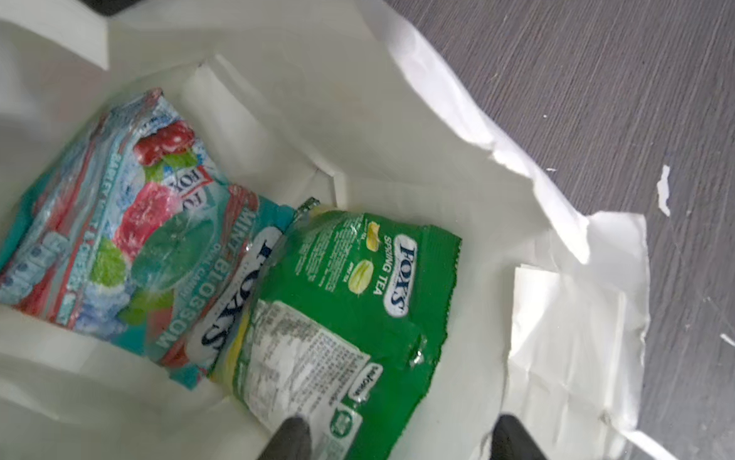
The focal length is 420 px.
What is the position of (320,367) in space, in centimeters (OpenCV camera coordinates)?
(-2.0, 5.6, 19.3)

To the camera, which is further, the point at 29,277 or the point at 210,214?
the point at 210,214

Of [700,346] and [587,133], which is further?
[587,133]

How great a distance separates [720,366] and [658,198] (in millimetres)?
98

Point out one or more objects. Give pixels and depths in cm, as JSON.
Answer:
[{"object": "teal-red packet", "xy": [144, 238], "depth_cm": 20.2}]

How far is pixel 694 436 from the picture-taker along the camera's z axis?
0.720ft

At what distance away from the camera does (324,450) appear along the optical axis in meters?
0.182

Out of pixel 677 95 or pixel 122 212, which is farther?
pixel 677 95

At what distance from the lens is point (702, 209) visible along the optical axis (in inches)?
9.93

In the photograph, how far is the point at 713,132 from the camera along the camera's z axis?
0.869 feet

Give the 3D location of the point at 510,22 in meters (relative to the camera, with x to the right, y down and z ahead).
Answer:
(0.122, -0.165, 0.338)

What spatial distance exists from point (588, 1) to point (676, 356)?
0.859 feet

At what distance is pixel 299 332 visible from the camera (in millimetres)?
202

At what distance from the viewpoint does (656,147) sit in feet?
0.893

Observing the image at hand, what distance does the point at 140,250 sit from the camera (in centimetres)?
19.8

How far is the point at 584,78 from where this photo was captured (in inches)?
11.97

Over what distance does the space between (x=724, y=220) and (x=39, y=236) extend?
0.363 m

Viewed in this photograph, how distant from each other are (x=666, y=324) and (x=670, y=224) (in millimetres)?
60
